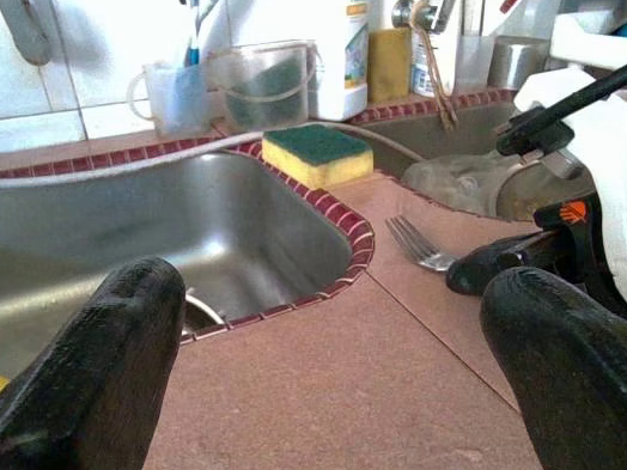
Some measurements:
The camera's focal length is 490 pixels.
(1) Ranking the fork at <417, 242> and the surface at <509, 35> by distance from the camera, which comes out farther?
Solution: The surface at <509, 35>.
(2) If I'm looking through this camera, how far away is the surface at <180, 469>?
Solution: 189 mm.
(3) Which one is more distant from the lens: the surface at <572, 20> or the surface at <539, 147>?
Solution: The surface at <572, 20>.
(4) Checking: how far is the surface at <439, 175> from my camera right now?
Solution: 628 mm.
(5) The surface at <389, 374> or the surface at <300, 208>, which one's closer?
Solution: The surface at <389, 374>.
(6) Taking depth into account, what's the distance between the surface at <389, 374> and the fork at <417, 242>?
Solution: 131 mm.
